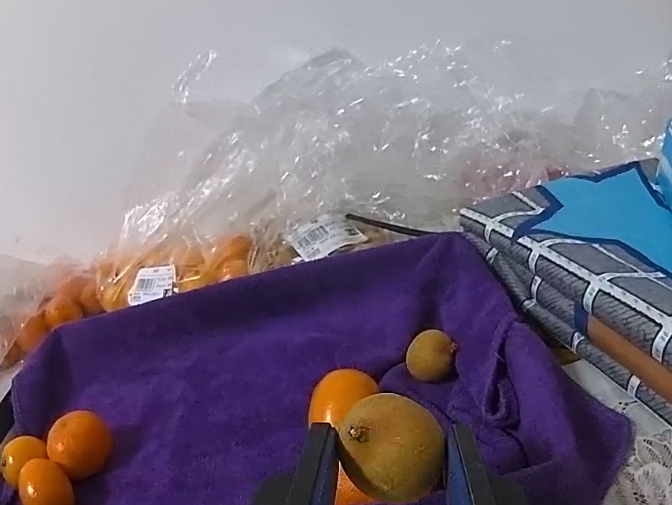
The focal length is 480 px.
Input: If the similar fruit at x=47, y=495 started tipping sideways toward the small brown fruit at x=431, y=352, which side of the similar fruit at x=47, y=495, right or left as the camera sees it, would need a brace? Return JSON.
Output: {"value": "right"}
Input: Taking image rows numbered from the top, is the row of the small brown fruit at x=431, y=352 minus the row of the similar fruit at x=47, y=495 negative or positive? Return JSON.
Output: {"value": "negative"}
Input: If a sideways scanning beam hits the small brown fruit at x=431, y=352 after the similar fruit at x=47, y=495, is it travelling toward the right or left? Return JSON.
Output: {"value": "right"}
